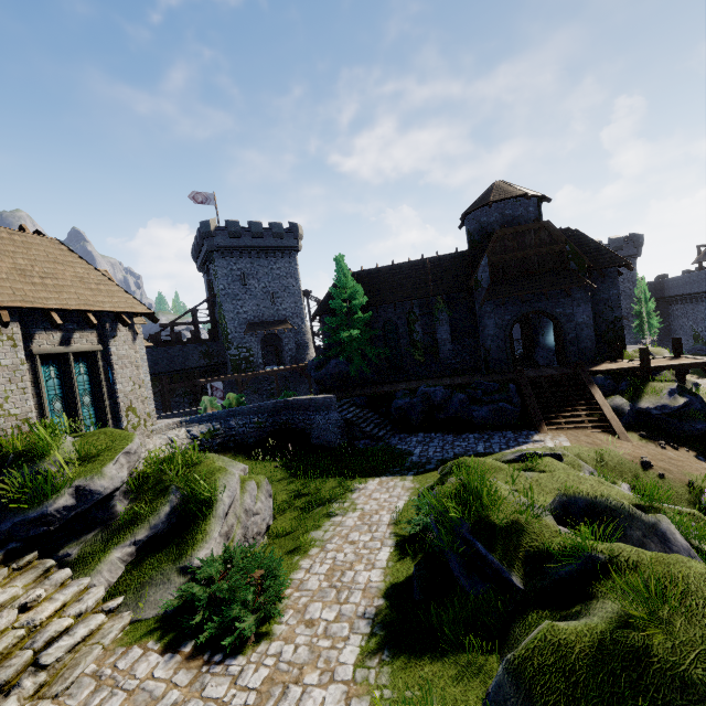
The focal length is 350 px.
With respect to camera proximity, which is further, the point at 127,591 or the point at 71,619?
the point at 127,591

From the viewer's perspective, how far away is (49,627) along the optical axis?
5.73m

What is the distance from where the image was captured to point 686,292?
46281 mm

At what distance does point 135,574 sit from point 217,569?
1.68 m

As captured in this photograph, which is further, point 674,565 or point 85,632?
point 85,632

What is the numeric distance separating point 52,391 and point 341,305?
16.6 meters

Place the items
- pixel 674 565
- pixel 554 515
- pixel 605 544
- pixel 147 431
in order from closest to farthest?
pixel 674 565 < pixel 605 544 < pixel 554 515 < pixel 147 431

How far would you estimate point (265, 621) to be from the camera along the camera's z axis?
647 centimetres

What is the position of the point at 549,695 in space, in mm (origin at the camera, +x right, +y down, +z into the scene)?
(2145, 3732, 3846)

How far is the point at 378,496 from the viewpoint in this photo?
11.8 metres

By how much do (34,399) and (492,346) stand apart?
73.6 ft

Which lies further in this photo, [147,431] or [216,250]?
[216,250]

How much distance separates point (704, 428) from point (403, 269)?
19.7m

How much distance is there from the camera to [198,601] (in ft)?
21.0

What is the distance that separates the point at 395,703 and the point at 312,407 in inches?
615

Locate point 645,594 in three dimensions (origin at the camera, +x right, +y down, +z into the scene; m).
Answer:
(3.49, 2.88, 4.21)

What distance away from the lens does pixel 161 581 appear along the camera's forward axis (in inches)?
269

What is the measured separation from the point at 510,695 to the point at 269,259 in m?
42.7

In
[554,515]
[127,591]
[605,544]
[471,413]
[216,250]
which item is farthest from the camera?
[216,250]

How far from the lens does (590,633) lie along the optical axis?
414 centimetres

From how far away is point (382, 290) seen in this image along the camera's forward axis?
27.6 metres

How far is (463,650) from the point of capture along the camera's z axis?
5.30 m

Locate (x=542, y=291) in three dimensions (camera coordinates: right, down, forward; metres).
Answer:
(11.70, -3.79, 21.83)
